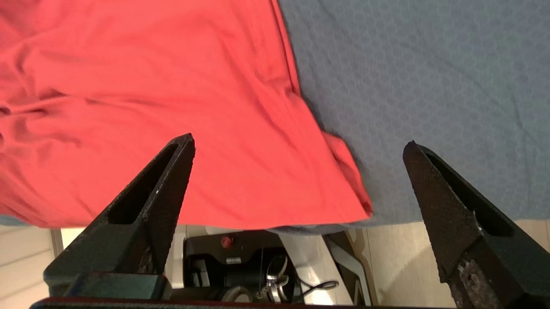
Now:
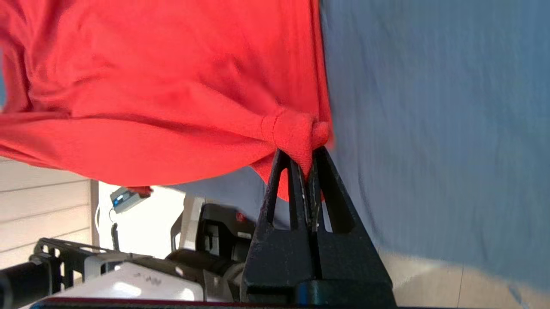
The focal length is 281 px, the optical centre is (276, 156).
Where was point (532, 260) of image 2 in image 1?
[496, 181]
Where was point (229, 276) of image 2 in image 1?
[226, 299]
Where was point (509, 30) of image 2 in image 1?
out of view
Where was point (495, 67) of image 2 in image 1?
[421, 19]
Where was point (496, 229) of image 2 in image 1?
[460, 160]
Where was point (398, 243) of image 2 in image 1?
[382, 202]
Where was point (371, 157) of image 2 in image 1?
[337, 123]
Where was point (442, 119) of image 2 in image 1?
[390, 73]
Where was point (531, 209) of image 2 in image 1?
[482, 133]
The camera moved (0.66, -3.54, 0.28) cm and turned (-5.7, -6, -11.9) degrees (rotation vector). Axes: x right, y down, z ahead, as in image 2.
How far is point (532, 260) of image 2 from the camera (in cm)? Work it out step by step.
Match in image 1: (496, 181)
Lens distortion: small
With the camera's turn undone = (496, 181) rotated by (5.7, 6, 11.9) degrees = (536, 206)
Shift in y = 206 - 260 = -54 px
Pixels from centre = 206 - 156 = 50 px
Depth = (focal length * move down - pixels from centre * move ahead) / shift = (281 * (-3.54) - 50 * 0.28) / (-54) = (-994.74 - 14) / (-54) = -1008.74 / (-54) = 18.7 cm
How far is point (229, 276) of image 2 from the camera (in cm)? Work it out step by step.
Match in image 1: (226, 299)
Lens distortion: small
With the camera's turn undone = (226, 299) rotated by (5.7, 6, 11.9) degrees = (233, 254)
Shift in y = 254 - 276 = -22 px
Pixels from centre = 254 - 156 = 98 px
Depth = (focal length * move down - pixels from centre * move ahead) / shift = (281 * (-3.54) - 98 * 0.28) / (-22) = (-994.74 - 27.44) / (-22) = -1022.18 / (-22) = 46.5 cm
